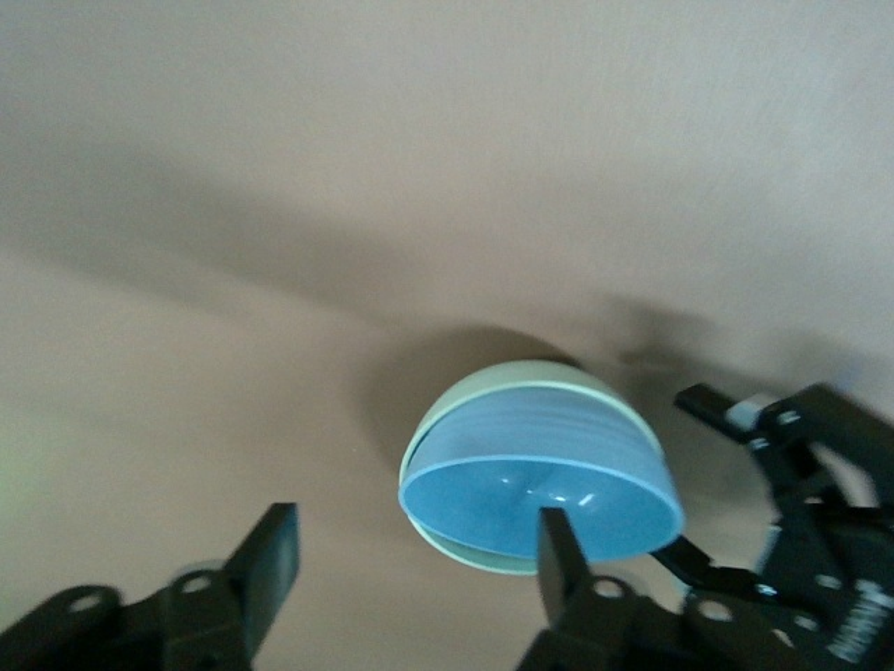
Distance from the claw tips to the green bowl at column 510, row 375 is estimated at 0.123 m.
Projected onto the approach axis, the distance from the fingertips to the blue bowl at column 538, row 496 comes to 0.151 m.
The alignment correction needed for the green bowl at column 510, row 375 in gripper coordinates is 0.040 m to the right and 0.036 m up.
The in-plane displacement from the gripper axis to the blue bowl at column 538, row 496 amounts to 0.061 m to the right and 0.043 m down.
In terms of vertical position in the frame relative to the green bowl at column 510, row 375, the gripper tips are further down.
